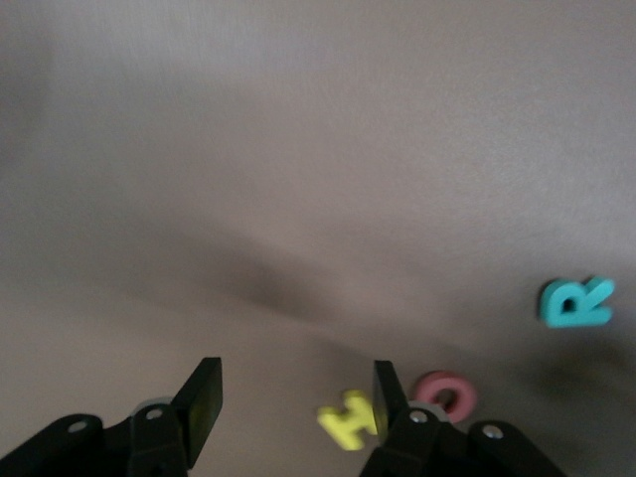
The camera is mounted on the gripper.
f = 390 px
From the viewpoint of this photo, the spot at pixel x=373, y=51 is 19cm away.
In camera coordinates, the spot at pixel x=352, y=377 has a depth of 23cm.
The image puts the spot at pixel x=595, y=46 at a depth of 18cm.
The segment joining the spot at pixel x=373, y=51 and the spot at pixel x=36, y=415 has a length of 30cm.
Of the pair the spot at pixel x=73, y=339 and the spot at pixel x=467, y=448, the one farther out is the spot at pixel x=73, y=339.
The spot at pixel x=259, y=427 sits 25cm from the camera.
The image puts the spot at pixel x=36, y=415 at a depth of 25cm.
